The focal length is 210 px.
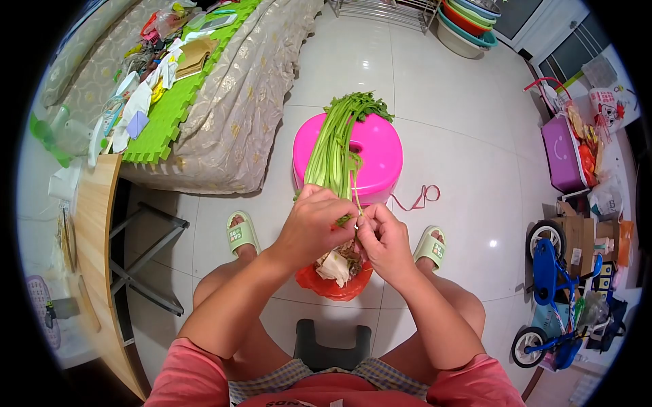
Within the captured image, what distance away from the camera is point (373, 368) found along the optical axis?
35.7cm

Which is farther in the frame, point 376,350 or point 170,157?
point 376,350

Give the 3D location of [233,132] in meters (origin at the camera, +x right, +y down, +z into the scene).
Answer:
(-0.249, -0.173, 0.443)

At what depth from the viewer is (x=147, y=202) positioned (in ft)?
2.366

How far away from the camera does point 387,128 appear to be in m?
0.539

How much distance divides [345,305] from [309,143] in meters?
0.593

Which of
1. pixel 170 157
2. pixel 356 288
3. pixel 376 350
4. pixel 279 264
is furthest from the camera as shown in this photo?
pixel 376 350

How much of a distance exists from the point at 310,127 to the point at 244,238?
426 millimetres

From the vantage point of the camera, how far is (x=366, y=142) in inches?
21.05

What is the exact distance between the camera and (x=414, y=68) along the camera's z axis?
1176 millimetres

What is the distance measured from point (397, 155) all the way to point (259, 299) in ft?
1.544

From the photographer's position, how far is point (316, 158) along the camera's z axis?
1.577ft

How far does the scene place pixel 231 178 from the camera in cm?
49.8

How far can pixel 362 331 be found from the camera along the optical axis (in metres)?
0.683

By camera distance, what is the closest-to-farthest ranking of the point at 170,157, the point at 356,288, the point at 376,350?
the point at 170,157 → the point at 356,288 → the point at 376,350

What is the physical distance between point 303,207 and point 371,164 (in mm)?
327

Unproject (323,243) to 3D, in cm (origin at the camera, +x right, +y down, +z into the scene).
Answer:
(-1.5, 4.8, 24.7)

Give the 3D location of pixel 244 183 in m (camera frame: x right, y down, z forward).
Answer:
(-0.270, -0.058, 0.572)

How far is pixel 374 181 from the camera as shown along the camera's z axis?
521mm

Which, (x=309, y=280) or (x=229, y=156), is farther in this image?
(x=309, y=280)

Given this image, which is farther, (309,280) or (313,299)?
(313,299)

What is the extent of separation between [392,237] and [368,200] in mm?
348

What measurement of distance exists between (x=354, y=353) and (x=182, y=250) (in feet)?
2.692
